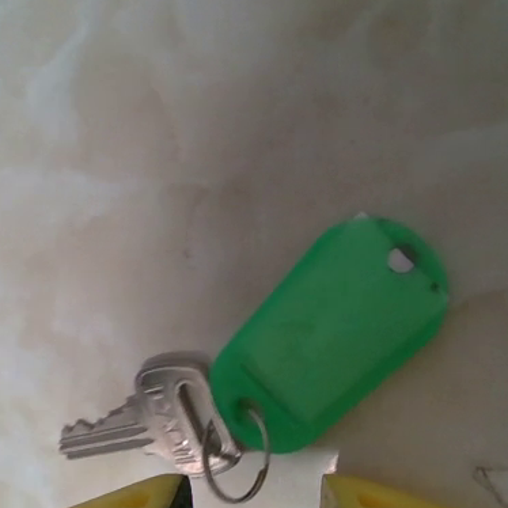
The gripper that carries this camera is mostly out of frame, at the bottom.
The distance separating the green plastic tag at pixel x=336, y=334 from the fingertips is 34 millimeters.
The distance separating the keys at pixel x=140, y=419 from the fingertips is 32 millimeters.
